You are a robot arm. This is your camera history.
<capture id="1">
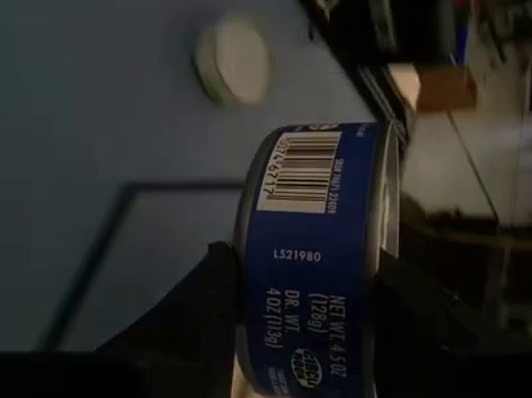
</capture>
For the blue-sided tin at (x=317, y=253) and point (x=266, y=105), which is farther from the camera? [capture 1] point (x=266, y=105)
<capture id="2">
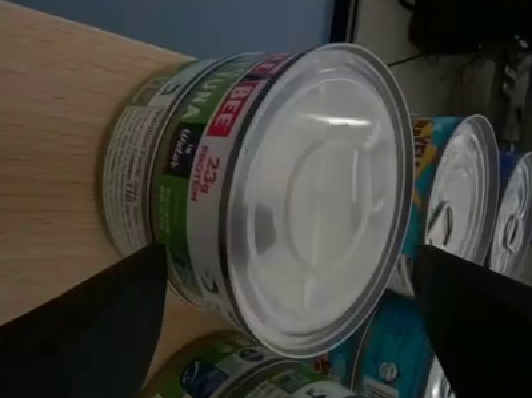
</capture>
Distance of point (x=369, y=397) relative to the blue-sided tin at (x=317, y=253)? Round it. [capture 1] about 3 centimeters
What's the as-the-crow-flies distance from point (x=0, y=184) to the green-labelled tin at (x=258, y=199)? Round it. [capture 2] about 7 centimeters
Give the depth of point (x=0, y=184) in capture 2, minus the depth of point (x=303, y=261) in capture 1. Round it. 2 centimeters
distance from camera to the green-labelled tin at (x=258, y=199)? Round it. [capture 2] about 10 centimeters
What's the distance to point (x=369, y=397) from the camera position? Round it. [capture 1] about 9 centimeters
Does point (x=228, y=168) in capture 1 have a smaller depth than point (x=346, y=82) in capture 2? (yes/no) no
